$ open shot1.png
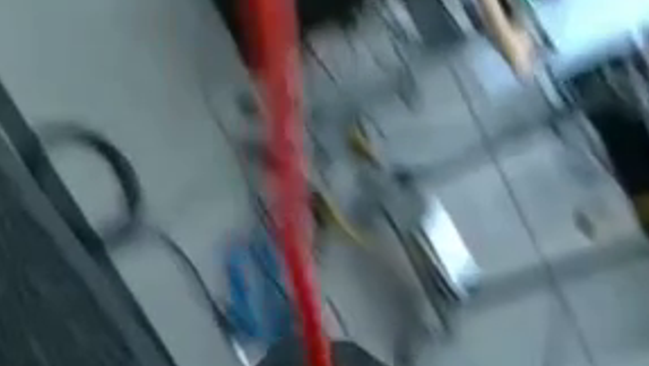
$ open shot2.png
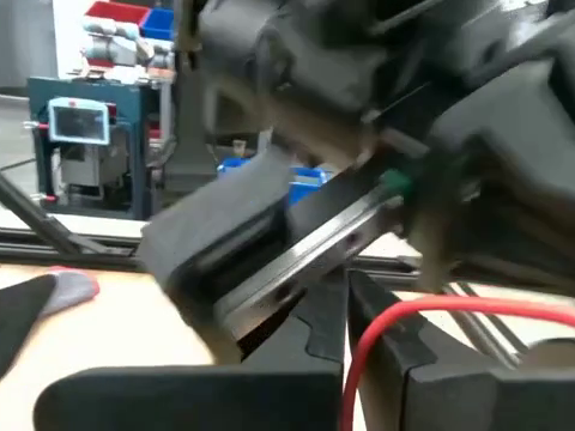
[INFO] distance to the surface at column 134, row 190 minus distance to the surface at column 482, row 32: 2.30 metres
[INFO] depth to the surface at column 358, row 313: 0.09 metres
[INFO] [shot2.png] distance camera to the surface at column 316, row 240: 0.09 metres
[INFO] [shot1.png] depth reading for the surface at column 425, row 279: 2.58 metres
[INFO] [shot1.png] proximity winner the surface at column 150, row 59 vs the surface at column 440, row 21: the surface at column 150, row 59
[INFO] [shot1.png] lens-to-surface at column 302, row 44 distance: 2.32 metres
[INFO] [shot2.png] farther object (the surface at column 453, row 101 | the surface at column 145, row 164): the surface at column 145, row 164
